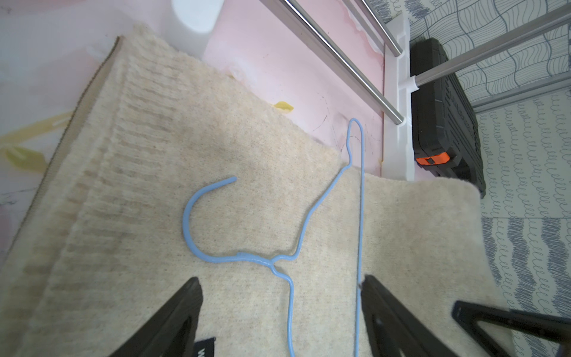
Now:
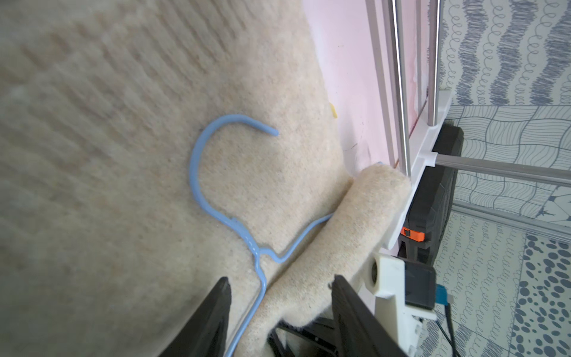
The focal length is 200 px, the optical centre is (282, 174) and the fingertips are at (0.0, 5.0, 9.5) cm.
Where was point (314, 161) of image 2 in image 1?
[281, 157]
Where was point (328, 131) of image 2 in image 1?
[282, 129]
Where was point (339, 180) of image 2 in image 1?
[315, 158]
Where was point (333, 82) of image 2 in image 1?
[275, 87]
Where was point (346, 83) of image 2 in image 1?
[288, 79]
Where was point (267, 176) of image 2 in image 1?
[243, 190]
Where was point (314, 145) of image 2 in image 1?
[274, 147]
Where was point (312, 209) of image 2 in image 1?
[301, 194]
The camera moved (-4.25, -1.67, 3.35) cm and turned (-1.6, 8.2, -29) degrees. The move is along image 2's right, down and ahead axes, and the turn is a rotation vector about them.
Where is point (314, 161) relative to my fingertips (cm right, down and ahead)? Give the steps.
Match in image 1: (281, 157)
Lens distortion: small
Without the rotation = (281, 157) rotated by (1.6, -8.2, 29) degrees = (263, 146)
Disparity in x = 263 − 314 = -51 px
Pixels from centre = 263 − 282 = -19 px
Depth = (focal length × move right − pixels from centre × move ahead) ÷ disparity = (200 × (-4.25) − (-19) × 3.35) ÷ (-51) = (-850 − (-63.65)) ÷ (-51) = -786.35 ÷ (-51) = 15.4 cm
Right of the camera = (x − centre x) × depth ÷ focal length = (314 − 282) × 15.4 ÷ 200 = 2.5 cm
Down from the camera = (y − centre y) × depth ÷ focal length = (161 − 174) × 15.4 ÷ 200 = -1.0 cm
From the fingertips = (right, down, depth) − fingertips = (2.5, -1.0, 15.4) − (0.0, 5.0, 9.5) = (2.5, -6.0, 5.9) cm
Would the fingertips close on that exact spot? no
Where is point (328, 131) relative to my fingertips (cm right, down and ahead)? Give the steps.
Match in image 1: (282, 129)
Lens distortion: small
Without the rotation = (282, 129) rotated by (1.6, -8.2, 29) degrees = (278, 122)
Disparity in x = 278 − 328 = -50 px
Pixels from centre = 278 − 282 = -4 px
Depth = (focal length × move right − pixels from centre × move ahead) ÷ disparity = (200 × (-4.25) − (-4) × 3.35) ÷ (-50) = (-850 − (-13.4)) ÷ (-50) = -836.6 ÷ (-50) = 16.7 cm
Right of the camera ≈ 3.9 cm
Down from the camera ≈ -3.4 cm
From the fingertips = (right, down, depth) − fingertips = (3.9, -3.4, 16.7) − (0.0, 5.0, 9.5) = (3.9, -8.4, 7.2) cm
Would the fingertips close on that exact spot? no
